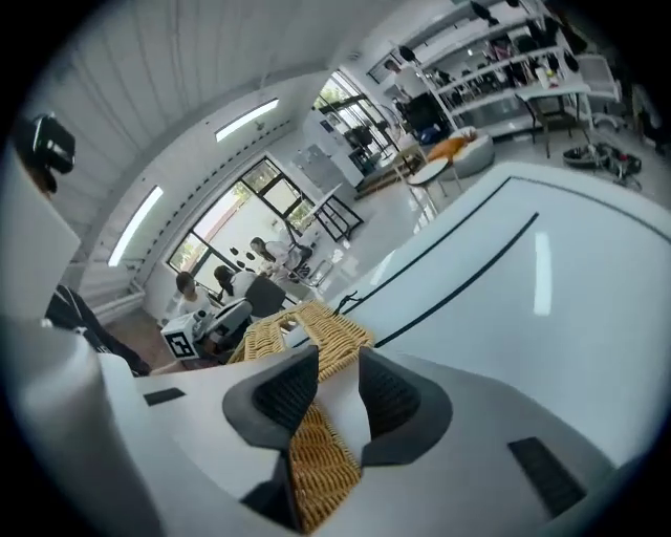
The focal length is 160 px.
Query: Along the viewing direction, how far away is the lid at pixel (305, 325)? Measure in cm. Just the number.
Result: 20.9
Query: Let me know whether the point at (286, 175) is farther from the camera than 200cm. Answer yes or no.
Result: yes
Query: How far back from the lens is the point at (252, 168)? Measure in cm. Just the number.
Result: 332.9
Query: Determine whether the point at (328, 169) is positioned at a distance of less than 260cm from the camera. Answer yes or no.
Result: no
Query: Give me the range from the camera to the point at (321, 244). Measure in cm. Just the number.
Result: 366.0
